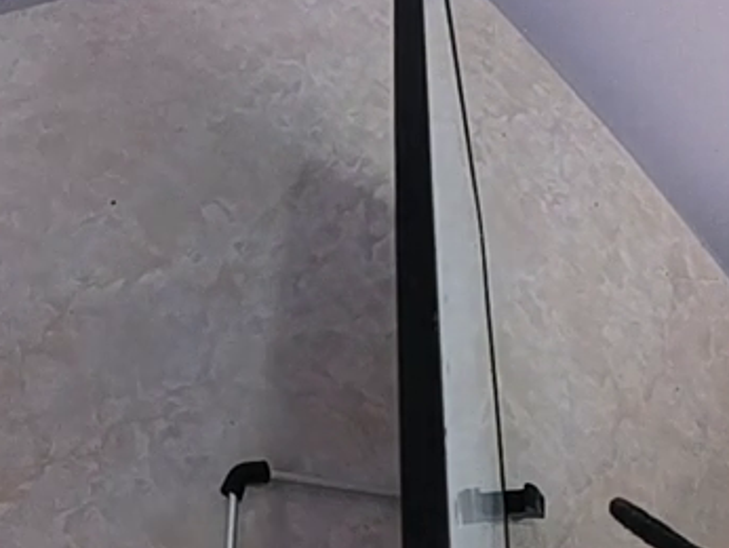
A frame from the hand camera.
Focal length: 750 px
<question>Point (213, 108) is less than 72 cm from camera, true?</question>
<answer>yes</answer>
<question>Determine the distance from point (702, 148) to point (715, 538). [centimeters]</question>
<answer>Straight line: 38.5 cm.</answer>
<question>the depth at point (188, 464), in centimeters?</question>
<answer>About 33.9 cm.</answer>
